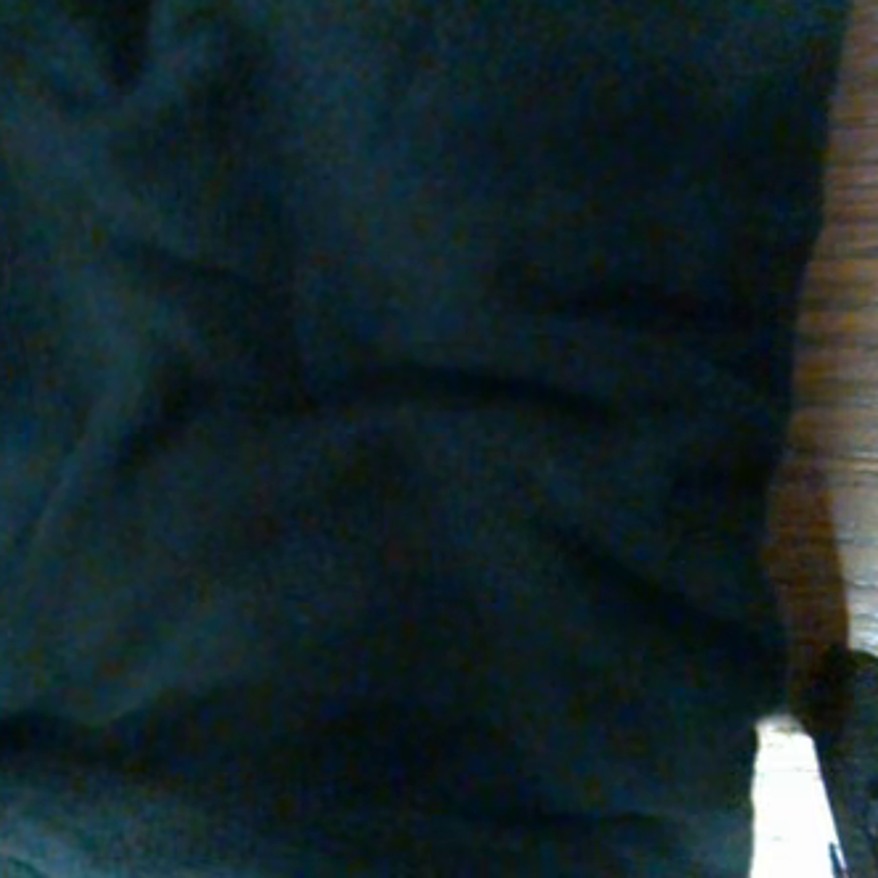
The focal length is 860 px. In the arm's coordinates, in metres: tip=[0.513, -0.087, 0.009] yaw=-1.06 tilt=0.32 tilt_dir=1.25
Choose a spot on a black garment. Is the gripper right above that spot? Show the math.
Black garment: pixel (149, 292)
Going straight down, the gripper lands at: (337, 714)
Gap right in the image ≈ -0.022 m
Gap up in the image ≈ 0.045 m
Image right, in the arm's axes = (cos(yaw), sin(yaw)) = (cos(-1.06), sin(-1.06)) = (0.489, -0.872)
Image up, in the arm's axes = (-sin(yaw), cos(yaw)) = (0.872, 0.489)
Move = gap right × image right + gap up × image up = -0.022 × (0.489, -0.872) + 0.045 × (0.872, 0.489) = (0.028, 0.041) m
Target = tip + move = (0.513, -0.087) + (0.028, 0.041) = (0.541, -0.046) m
Length of the move = √(0.028² + 0.041²) = 0.050 m
Lined up (within 0.02 m)? 0.050 ≥ 0.02, so no
